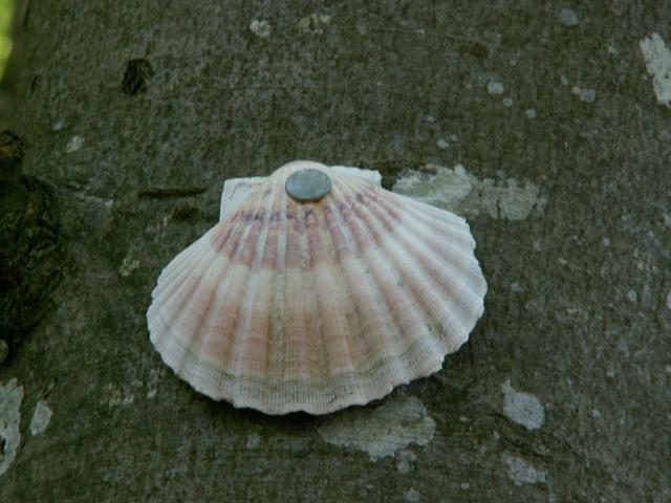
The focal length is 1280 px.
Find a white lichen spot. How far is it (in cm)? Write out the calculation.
Position in the image: (470, 193)
Endpoints: (397, 180), (544, 204)
Apparent span = sqrt((544 - 397)^2 + (204 - 180)^2) = 149 px
Physical span ≈ 5.2 cm
Depth = focal length * physical span / apparent span = 1280 * 5.2 / 149 = 44.7 cm
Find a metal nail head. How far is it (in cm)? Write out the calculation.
Position in the image: (307, 186)
Endpoints: (284, 188), (330, 182)
Apparent span = sqrt((330 - 284)^2 + (188 - 182)^2) = 46 px
Physical span ≈ 1.6 cm
Depth = focal length * physical span / apparent span = 1280 * 1.6 / 46 = 44.5 cm
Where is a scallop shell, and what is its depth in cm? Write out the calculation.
Position in the image: (317, 297)
Endpoints: (150, 325), (477, 265)
Apparent span = sqrt((477 - 150)^2 + (325 - 265)^2) = 332 px
Physical span ≈ 11.0 cm
Depth = focal length * physical span / apparent span = 1280 * 11.0 / 332 = 42.4 cm
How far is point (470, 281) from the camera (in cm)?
42.9
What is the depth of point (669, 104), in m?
0.48
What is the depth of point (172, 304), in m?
0.43
